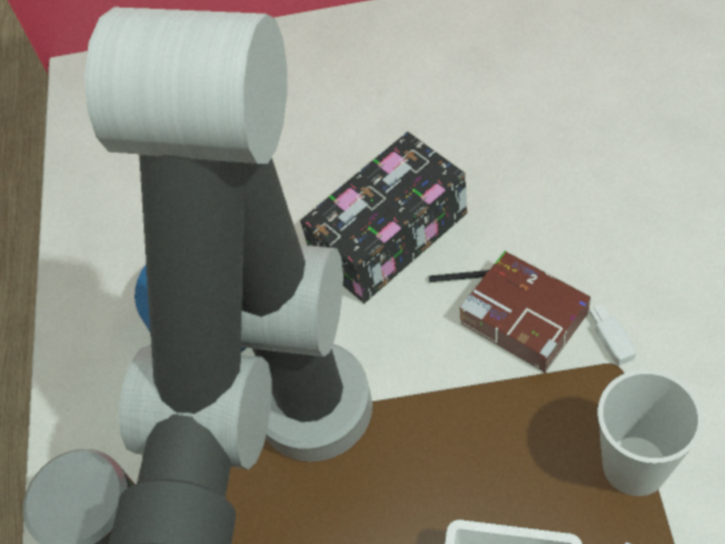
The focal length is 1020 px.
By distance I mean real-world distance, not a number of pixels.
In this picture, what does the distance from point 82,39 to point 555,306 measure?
0.58 m

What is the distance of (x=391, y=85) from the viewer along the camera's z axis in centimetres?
101.3

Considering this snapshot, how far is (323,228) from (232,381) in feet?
0.84

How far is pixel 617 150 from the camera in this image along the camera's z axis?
0.94m

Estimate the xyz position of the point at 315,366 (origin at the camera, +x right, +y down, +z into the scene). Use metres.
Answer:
(-0.033, 0.067, 0.723)

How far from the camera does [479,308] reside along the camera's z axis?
0.83 m

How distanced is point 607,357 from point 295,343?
0.976ft

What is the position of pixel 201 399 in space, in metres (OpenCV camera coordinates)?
(-0.098, 0.078, 0.619)

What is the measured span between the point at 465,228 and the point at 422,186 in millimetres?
71

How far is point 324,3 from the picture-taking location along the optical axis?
107.5 cm

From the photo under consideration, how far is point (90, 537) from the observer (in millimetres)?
680

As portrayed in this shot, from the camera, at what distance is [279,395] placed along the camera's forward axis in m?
0.76

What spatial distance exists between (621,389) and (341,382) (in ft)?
0.69

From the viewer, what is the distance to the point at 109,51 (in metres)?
0.48

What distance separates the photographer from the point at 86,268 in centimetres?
93.7

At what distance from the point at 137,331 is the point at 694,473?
47.6 cm

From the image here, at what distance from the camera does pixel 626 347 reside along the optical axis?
2.671ft

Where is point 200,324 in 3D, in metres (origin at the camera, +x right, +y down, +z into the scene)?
(-0.092, 0.030, 0.576)
